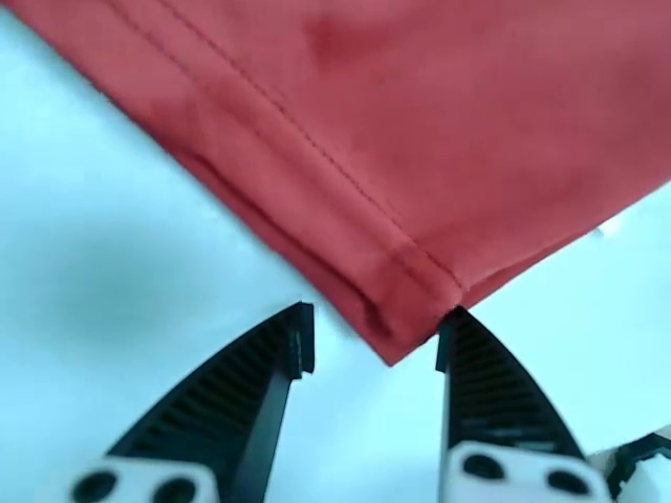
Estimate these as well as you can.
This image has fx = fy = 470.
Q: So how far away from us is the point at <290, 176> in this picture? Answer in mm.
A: 123 millimetres.
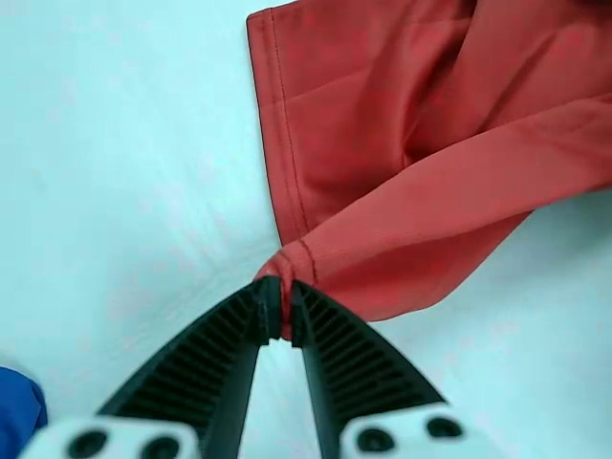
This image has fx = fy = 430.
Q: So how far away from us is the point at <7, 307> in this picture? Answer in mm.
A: 343 millimetres.
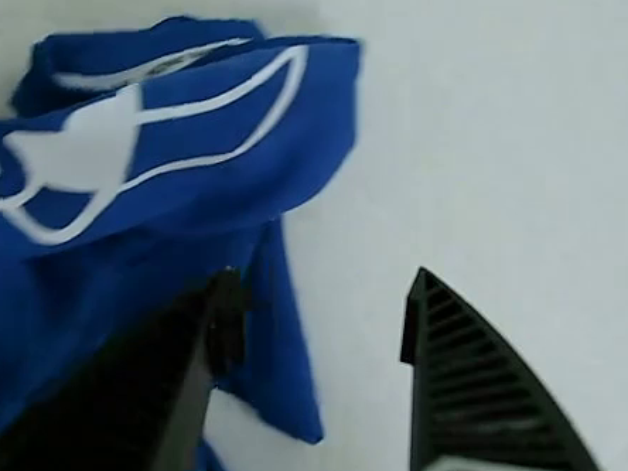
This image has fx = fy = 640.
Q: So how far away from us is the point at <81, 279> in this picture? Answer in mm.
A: 201 millimetres.
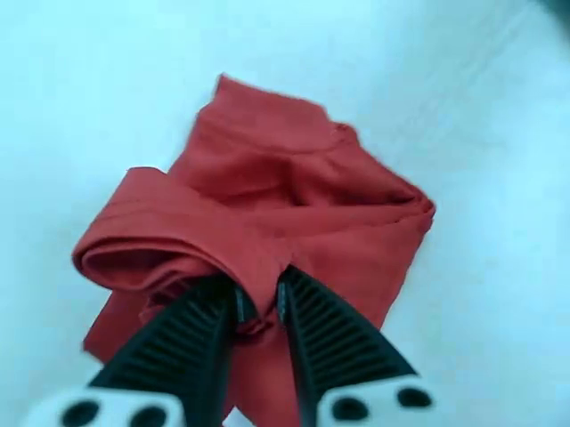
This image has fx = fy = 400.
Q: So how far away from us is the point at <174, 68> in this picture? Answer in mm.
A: 211 millimetres.
